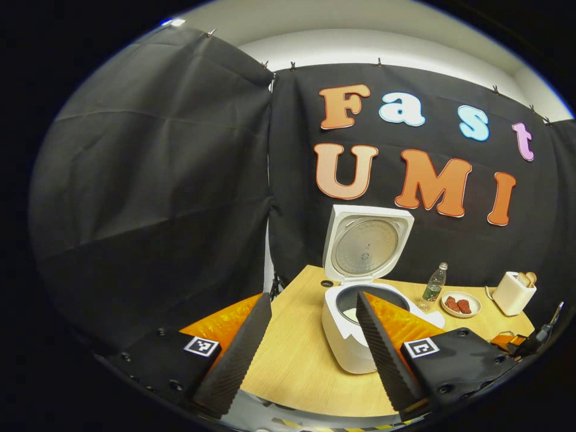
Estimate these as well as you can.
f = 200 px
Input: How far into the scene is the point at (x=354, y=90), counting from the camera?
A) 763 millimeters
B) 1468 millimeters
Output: A) 763 millimeters
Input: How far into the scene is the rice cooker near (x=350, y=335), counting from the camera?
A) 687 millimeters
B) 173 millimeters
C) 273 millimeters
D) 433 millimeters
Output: C) 273 millimeters
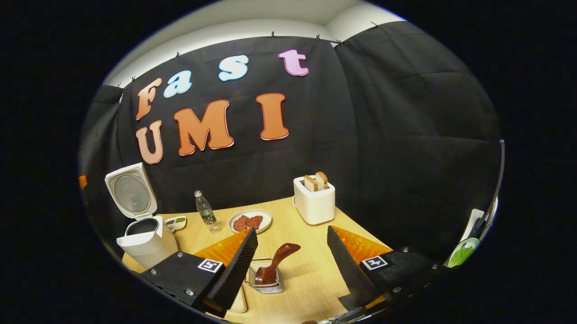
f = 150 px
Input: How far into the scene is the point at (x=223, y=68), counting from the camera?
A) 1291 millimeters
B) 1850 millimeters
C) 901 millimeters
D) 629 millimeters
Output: D) 629 millimeters
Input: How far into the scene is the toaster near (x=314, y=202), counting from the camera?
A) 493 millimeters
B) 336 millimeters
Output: A) 493 millimeters
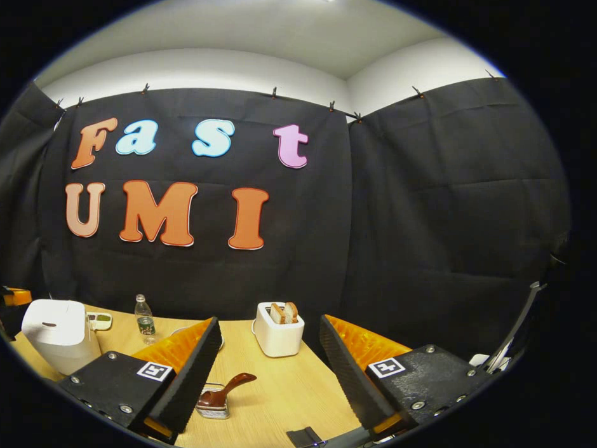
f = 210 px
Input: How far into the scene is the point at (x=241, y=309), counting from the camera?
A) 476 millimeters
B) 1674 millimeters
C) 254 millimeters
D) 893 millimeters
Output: D) 893 millimeters
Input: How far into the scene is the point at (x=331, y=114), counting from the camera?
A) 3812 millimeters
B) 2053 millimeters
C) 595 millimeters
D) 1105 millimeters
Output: D) 1105 millimeters
